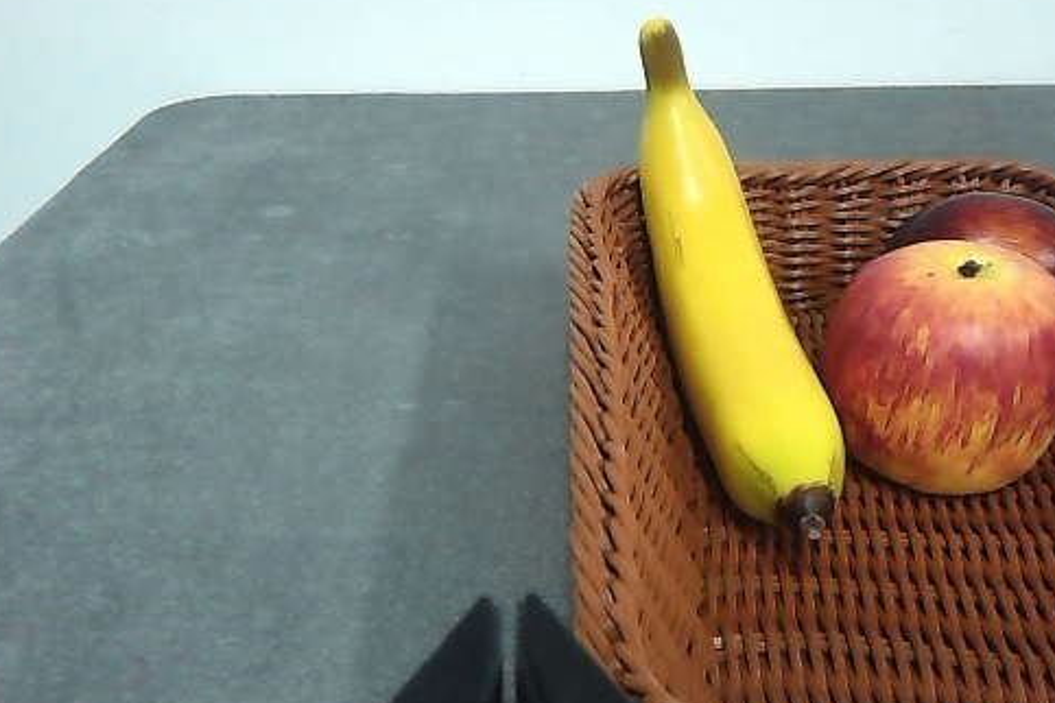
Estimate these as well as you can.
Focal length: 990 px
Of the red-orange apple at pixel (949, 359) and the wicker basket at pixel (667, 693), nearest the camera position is the wicker basket.
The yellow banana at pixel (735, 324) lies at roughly 312 millimeters from the camera.
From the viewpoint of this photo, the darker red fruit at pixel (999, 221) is 329 millimeters away.
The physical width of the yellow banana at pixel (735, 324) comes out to 38 millimeters.
